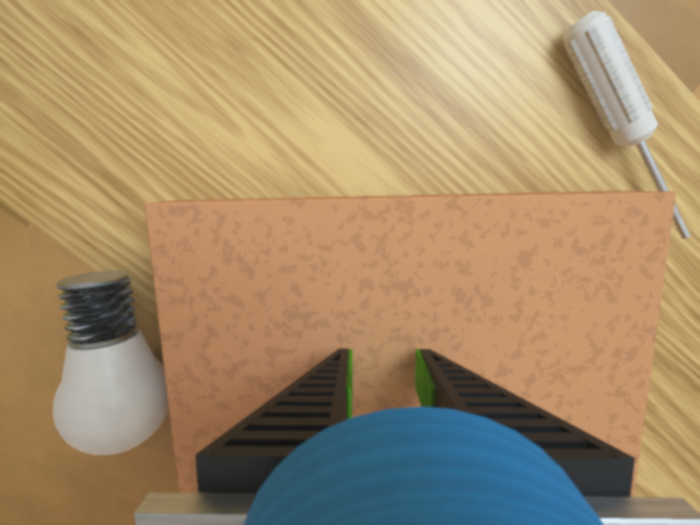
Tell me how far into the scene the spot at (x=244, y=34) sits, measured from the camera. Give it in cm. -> 16.1 cm
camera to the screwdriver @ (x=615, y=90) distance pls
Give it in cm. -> 15.4 cm
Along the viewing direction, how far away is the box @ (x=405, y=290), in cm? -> 14.8 cm
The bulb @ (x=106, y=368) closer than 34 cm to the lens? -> Yes
